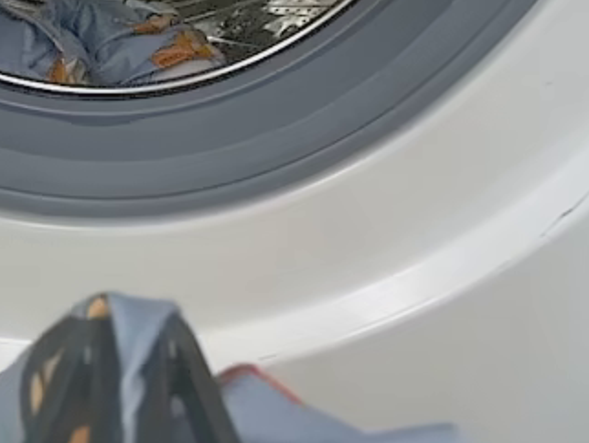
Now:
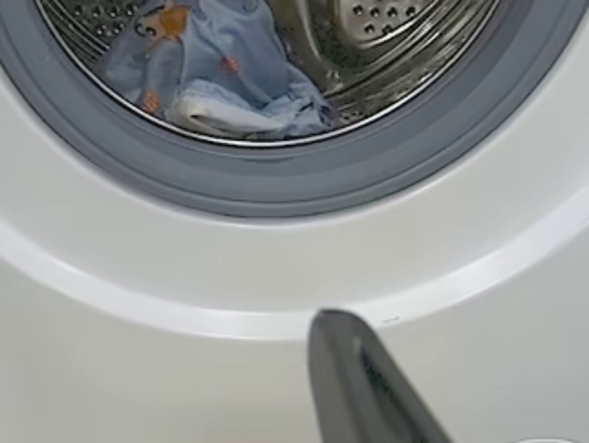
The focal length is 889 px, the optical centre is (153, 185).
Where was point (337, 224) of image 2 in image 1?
[194, 222]
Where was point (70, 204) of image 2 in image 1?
out of view
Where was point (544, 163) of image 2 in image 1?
[490, 147]
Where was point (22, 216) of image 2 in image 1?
out of view
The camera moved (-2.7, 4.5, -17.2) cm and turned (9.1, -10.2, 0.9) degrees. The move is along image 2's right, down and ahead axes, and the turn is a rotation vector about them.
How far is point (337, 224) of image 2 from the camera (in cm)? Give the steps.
In image 1: (194, 222)
Lens distortion: small
Corrected for the turn = (194, 222) rotated by (-9.1, 10.2, -0.9) degrees = (360, 367)
Disparity in y = 367 − 224 = 143 px
Pixels from centre = 367 − 185 = 182 px
Depth = (focal length × move down − pixels from centre × move ahead) / disparity = (889 × 4.5 − 182 × (-17.2)) / 143 = (4000.5 − (-3130.4)) / 143 = 7130.9 / 143 = 49.9 cm
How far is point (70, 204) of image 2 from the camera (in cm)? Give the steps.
In image 1: out of view, so can't triangulate
Estimated depth ≈ 50.2 cm
